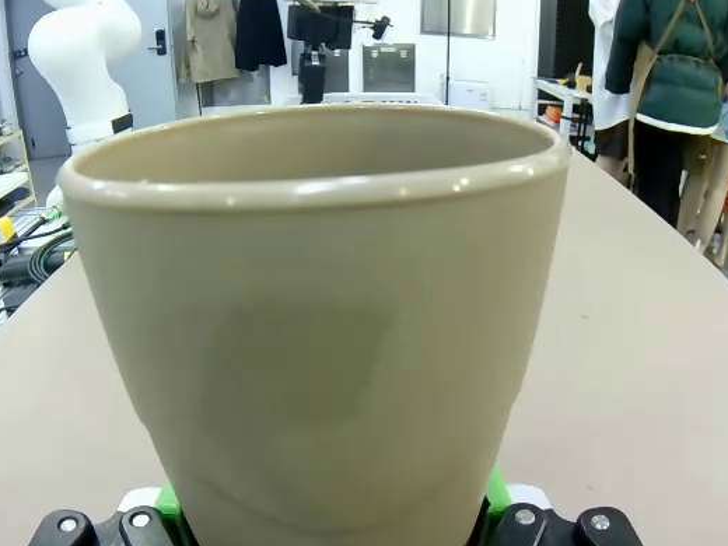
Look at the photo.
Input: What's the difference between how far the spot at (476, 70) is and how far the spot at (55, 67) is from the camera? No need to be exact.
Output: 318 cm
Input: Estimate how far from the lens the cup located at (318, 322) is. No need to be exact.
Output: 6 cm
Input: How far is the spot at (97, 125) from where the picture was taken? No need to be exact.
Output: 71 cm
